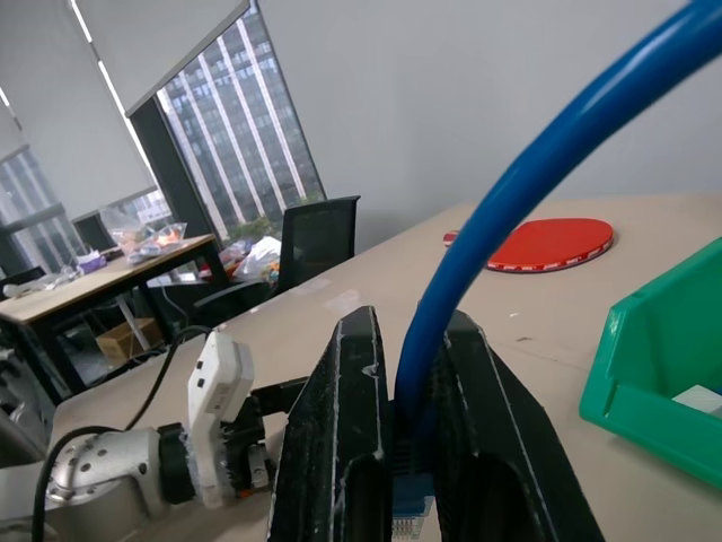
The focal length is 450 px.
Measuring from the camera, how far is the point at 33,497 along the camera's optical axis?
25.1 cm

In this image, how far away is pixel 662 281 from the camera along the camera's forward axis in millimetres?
245

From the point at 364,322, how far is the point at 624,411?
205mm

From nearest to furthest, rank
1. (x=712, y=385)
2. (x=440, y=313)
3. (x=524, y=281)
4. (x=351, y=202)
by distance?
(x=440, y=313)
(x=712, y=385)
(x=524, y=281)
(x=351, y=202)

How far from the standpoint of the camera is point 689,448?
0.197 m

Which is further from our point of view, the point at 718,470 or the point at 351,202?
the point at 351,202

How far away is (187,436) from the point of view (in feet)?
0.922

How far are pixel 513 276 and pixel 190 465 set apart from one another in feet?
1.288

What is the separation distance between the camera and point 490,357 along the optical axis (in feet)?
0.230

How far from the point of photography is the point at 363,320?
0.260 feet

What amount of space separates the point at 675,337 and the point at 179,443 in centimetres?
30.1

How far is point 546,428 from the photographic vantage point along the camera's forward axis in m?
0.061

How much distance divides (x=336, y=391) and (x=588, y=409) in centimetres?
22.0

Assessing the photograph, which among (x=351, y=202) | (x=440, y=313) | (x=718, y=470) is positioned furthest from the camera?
(x=351, y=202)

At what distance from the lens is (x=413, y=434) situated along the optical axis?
72 millimetres

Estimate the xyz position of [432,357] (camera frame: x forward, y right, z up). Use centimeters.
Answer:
(6.8, 1.2, -1.3)

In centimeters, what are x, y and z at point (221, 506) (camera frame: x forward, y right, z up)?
(29.9, -8.9, -15.9)

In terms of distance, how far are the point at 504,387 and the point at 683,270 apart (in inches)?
9.70

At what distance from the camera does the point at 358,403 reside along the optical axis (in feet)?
0.200

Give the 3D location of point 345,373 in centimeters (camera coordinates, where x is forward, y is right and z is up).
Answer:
(6.6, -0.1, -1.5)

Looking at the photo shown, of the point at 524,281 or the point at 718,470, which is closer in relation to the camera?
the point at 718,470

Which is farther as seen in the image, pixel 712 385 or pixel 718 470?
pixel 712 385

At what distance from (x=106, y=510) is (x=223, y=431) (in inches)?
3.04
